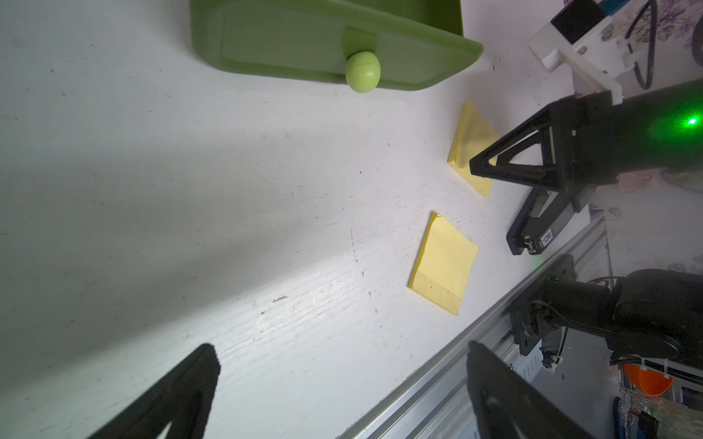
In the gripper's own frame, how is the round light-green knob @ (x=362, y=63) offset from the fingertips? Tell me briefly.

It's 0.4in to the right, 3.9in up and 4.7in forward.

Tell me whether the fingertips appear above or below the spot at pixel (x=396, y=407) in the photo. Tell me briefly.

In the photo, the fingertips are above the spot at pixel (x=396, y=407).

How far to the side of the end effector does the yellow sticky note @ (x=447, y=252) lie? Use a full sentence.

Measured sideways from the fingers, the position of the yellow sticky note @ (x=447, y=252) is 4.2in to the right.

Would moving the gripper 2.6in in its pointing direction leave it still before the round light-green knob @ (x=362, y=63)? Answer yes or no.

Yes.

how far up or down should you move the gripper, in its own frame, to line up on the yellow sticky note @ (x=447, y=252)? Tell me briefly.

You'd move 2.5in down.

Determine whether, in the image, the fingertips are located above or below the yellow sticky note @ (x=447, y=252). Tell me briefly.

In the image, the fingertips are below the yellow sticky note @ (x=447, y=252).

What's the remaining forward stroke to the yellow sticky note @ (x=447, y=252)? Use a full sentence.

The gripper's remaining advance to be level with the yellow sticky note @ (x=447, y=252) is 6.2in.

